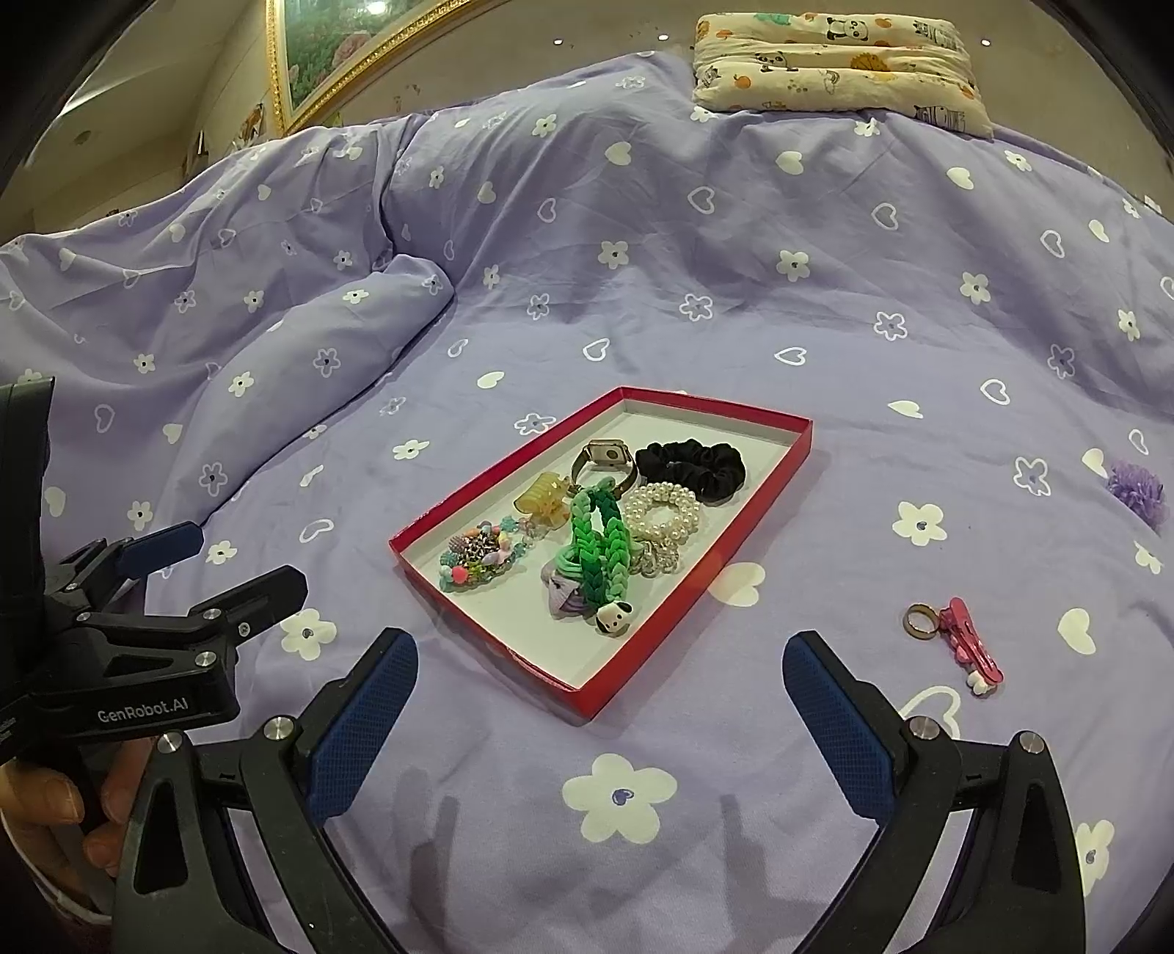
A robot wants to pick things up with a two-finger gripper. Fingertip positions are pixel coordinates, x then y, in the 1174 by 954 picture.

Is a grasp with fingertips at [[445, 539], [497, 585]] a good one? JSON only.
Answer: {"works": true}

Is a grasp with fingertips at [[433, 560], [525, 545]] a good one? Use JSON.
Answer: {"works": true}

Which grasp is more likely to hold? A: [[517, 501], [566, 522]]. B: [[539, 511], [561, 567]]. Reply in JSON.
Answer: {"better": "A", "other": "finger_hits_object"}

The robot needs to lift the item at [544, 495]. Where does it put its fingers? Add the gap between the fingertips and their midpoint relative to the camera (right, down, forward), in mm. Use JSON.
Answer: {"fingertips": [[527, 528], [582, 489]], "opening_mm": 57, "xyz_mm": [-31, 3, 342]}

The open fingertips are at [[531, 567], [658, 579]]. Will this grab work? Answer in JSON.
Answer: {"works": true}

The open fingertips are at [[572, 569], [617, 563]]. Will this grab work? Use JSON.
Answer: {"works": false, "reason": "too_narrow"}

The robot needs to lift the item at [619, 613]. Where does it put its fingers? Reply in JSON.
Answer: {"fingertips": [[542, 570], [649, 561]]}

